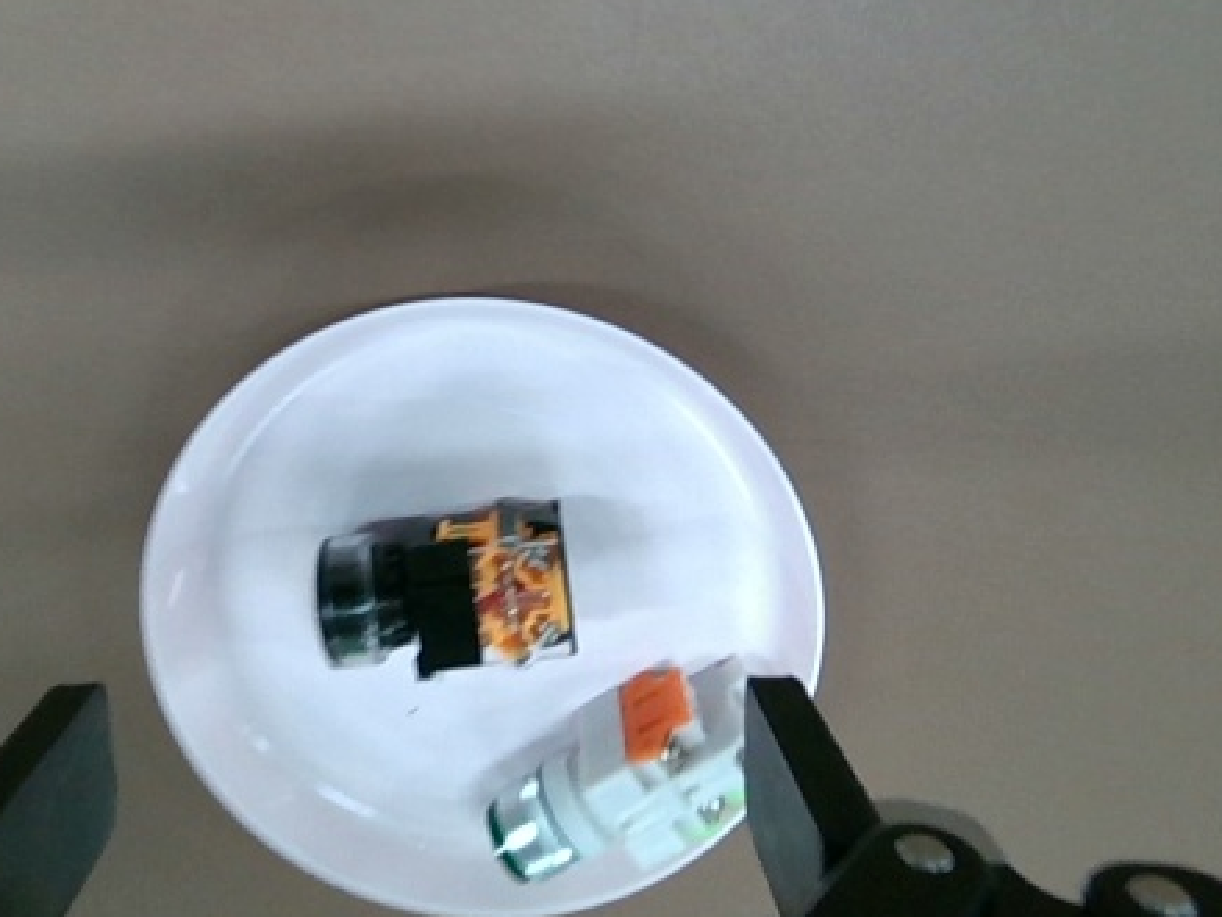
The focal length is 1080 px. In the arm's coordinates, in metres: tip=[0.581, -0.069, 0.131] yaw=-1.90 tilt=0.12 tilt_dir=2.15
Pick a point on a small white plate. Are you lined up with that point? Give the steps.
Small white plate: at (451, 401)
Where the gripper would land: (487, 427)
Error right in the image ≈ -0.010 m
Error up in the image ≈ 0.007 m
Image right, in the arm's axes = (cos(yaw), sin(yaw)) = (cos(-1.90), sin(-1.90)) = (-0.323, -0.946)
Image up, in the arm's axes = (-sin(yaw), cos(yaw)) = (0.946, -0.323)
Move = error right × image right + error up × image up = -0.010 × (-0.323, -0.946) + 0.007 × (0.946, -0.323) = (0.010, 0.007) m
Target = tip + move = (0.581, -0.069) + (0.010, 0.007) = (0.591, -0.062) m
Length of the move = √(0.010² + 0.007²) = 0.012 m
Lined up (within 0.02 m)? 0.012 < 0.02, so yes
